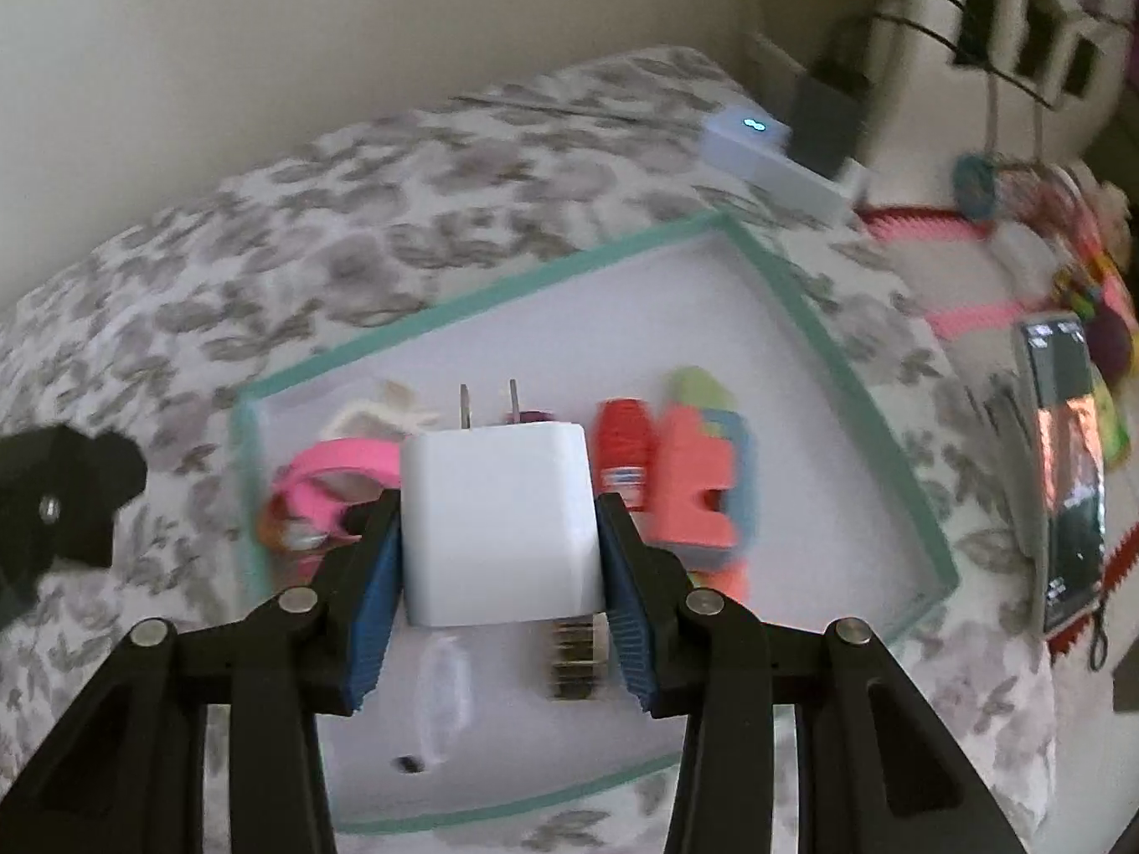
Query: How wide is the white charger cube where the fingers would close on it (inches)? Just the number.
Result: 1.6
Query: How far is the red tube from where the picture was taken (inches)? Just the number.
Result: 8.4
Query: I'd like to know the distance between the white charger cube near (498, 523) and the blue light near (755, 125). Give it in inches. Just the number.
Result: 13.0
